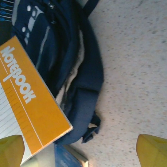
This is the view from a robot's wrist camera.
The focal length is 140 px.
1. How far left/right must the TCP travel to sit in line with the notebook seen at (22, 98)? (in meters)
Left by 0.082 m
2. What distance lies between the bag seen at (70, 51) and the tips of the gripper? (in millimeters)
165 mm
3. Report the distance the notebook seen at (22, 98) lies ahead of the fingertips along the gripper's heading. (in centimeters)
11.1 cm
